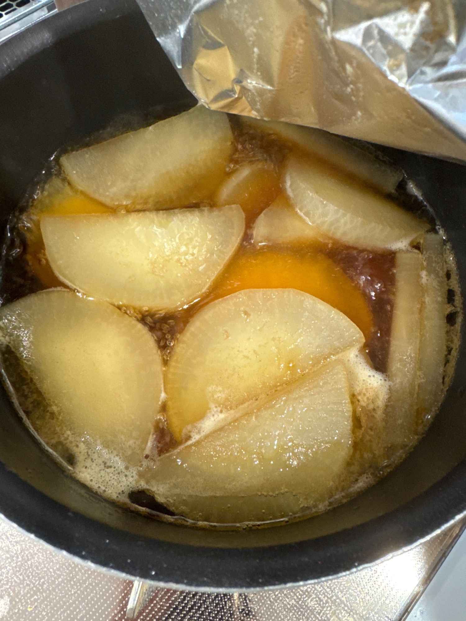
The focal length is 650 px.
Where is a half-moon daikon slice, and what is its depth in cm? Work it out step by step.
Position in the image: (264, 456)
Endpoints: (166, 505), (350, 411)
Apparent span = √((350 - 166)² + (505 - 411)²) = 207 px
Real span ≈ 7.3 cm
Depth = focal length · real span / apparent span = 650 · 7.3 / 207 = 22.9 cm
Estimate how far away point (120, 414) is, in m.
0.236
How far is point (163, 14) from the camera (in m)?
0.229
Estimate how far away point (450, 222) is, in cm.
27.8
